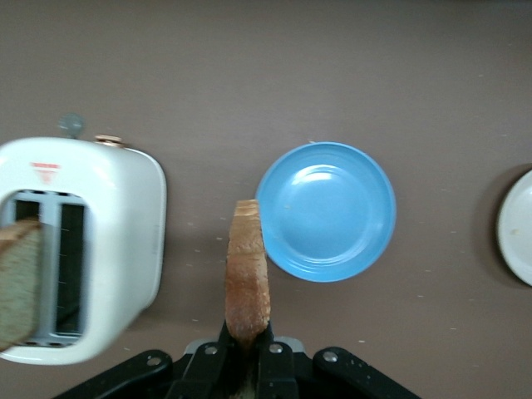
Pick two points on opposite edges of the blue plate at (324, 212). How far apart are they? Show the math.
Real size ≈ 19.9 cm
Edges: (315, 142), (340, 280)
Apparent size = √((340 - 315)² + (280 - 142)²) = 140 px
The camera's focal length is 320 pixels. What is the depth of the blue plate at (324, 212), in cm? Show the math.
Distance from the camera = focal length × real size / apparent size = 320 × 19.9 / 140 = 45.5 cm
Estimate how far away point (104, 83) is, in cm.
44.7
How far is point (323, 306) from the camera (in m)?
0.49
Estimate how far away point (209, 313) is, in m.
0.48
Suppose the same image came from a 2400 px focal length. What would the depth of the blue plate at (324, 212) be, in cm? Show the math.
Distance from the camera = focal length × real size / apparent size = 2400 × 19.9 / 140 = 341.1 cm
